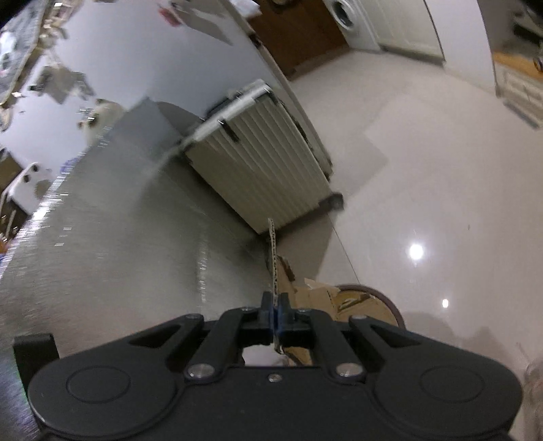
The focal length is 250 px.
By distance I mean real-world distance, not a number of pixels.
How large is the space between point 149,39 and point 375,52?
2.116m

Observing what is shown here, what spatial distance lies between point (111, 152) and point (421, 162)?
1035 millimetres

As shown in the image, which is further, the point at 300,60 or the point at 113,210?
the point at 300,60

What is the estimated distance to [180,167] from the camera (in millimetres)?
709

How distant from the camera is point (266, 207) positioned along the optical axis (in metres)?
0.916

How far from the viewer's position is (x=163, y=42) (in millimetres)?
614

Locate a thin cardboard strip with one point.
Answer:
(273, 258)

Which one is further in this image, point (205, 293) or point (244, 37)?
point (244, 37)

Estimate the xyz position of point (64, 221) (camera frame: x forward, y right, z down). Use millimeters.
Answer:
(278, -319, -22)

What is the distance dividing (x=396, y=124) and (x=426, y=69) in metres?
0.742

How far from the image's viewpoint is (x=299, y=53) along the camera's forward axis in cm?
231.3

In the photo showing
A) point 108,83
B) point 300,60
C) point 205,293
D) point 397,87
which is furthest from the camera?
point 300,60

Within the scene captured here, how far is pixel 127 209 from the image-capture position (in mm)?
427

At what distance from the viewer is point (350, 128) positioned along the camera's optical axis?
125.0cm

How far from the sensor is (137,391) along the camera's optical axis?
4.3cm

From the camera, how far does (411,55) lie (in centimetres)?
135.4

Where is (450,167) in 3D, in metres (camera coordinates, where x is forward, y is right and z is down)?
(0.770, 0.659, -0.258)

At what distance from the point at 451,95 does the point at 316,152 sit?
2.920ft
